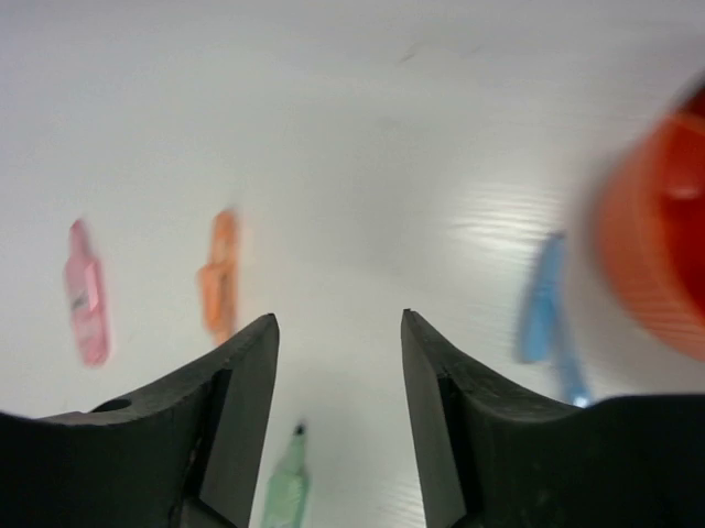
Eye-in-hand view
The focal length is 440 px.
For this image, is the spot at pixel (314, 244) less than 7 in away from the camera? No.
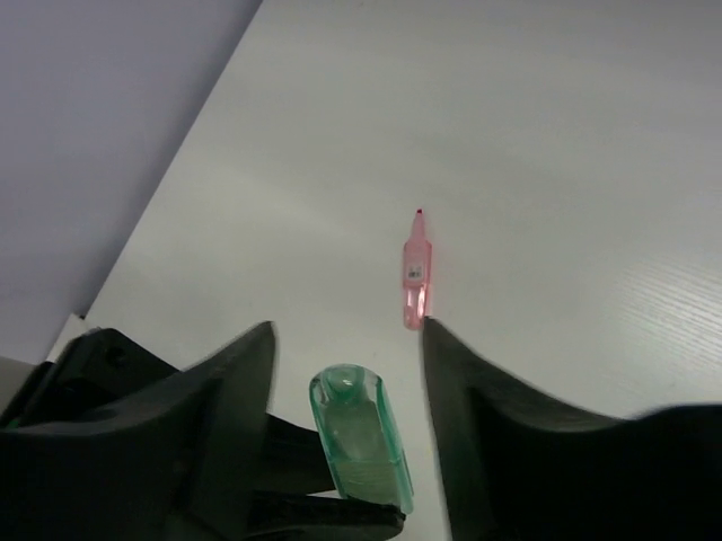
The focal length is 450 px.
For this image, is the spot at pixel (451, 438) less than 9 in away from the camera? Yes.
